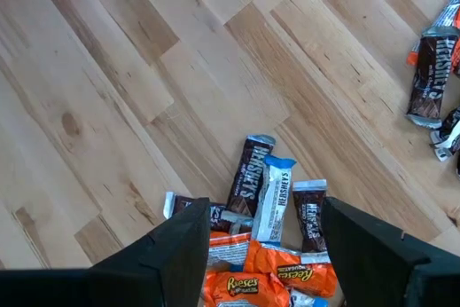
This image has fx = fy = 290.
In the wrist camera view, aligning the jaws with the orange wrapper at (244, 295) takes a move of 0.01 m left and 0.14 m down.
The gripper's remaining advance to be level with the orange wrapper at (244, 295) is 0.10 m.
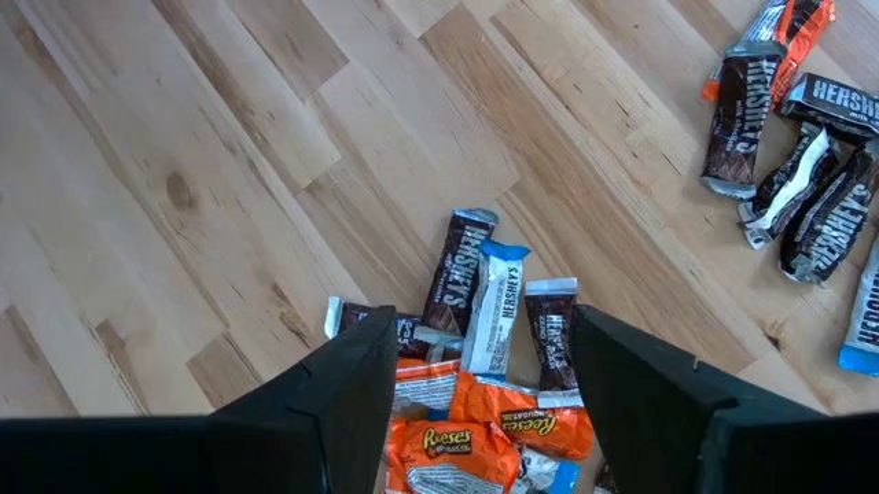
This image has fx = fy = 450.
In the wrist camera view, aligning the jaws with the orange wrapper at (554, 430) takes a move of 0.05 m right and 0.13 m down.
The gripper's remaining advance to be level with the orange wrapper at (554, 430) is 0.11 m.
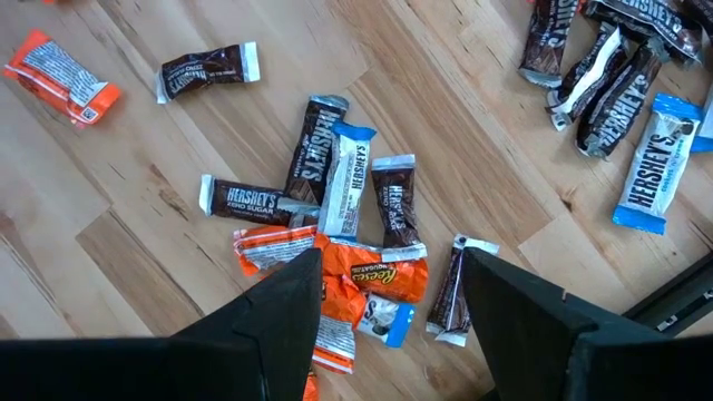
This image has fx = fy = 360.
In the wrist camera view, aligning the jaws with the orange wrapper at (46, 70) takes a move of 0.24 m left and 0.05 m up.
The gripper's remaining advance to be level with the orange wrapper at (46, 70) is 0.18 m.
